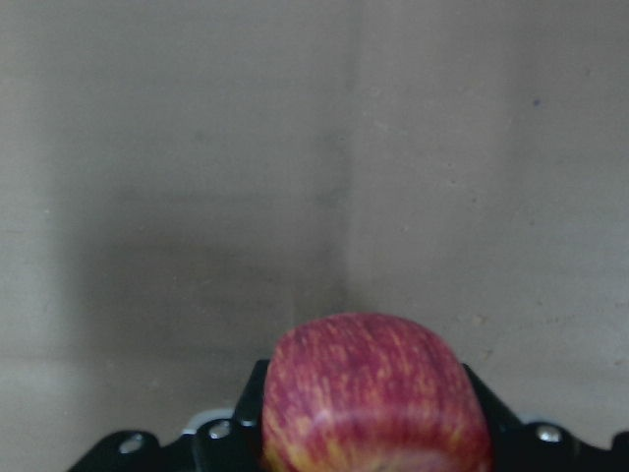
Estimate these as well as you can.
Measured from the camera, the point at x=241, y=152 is 14.8 cm away.
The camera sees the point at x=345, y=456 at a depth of 10.4 cm.
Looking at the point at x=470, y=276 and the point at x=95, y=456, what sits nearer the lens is the point at x=95, y=456.
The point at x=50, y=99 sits 14.6 cm from the camera.
